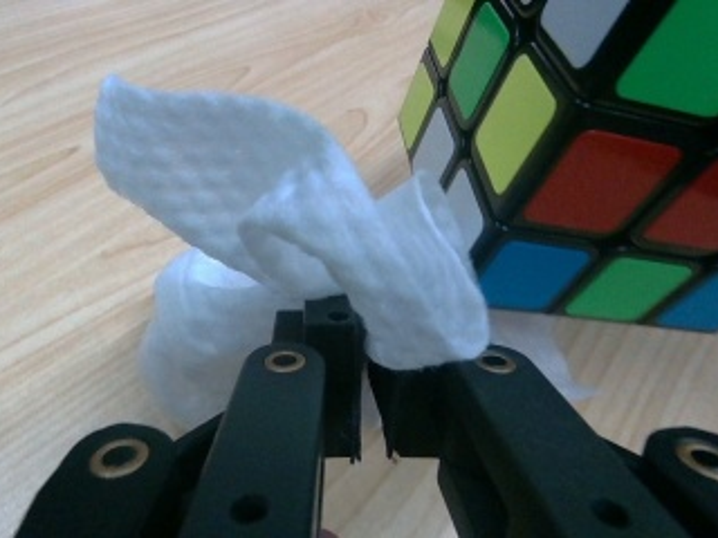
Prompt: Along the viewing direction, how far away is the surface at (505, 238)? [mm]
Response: About 110 mm from the camera.

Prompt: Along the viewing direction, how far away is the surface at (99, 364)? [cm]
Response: Looks like 14.0 cm.

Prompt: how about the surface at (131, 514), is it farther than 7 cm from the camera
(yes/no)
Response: no

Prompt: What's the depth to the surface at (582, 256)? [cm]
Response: Somewhere near 11.5 cm.

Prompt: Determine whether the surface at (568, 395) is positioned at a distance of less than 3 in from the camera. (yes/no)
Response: no

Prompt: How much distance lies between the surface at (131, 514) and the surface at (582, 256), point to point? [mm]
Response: Best guess: 104 mm.

